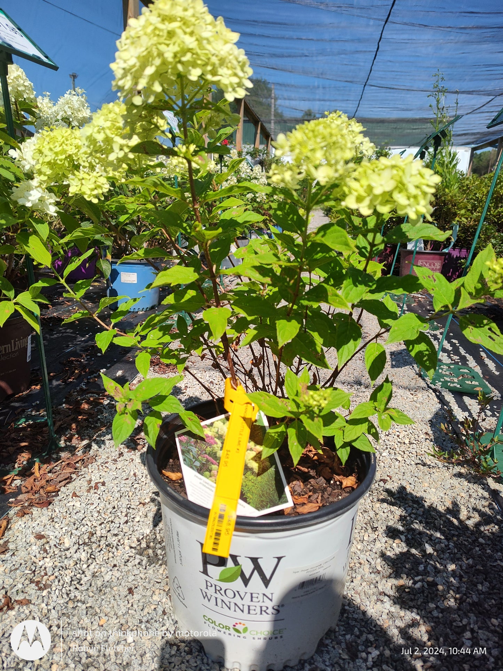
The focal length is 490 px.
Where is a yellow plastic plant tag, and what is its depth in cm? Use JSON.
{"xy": [229, 471], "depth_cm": 53.7}
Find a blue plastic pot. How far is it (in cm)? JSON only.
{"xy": [133, 285], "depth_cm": 187.9}
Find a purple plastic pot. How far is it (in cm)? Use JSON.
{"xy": [420, 261], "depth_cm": 252.3}
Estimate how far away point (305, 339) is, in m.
0.529
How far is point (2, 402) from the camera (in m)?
1.208
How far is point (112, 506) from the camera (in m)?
0.892
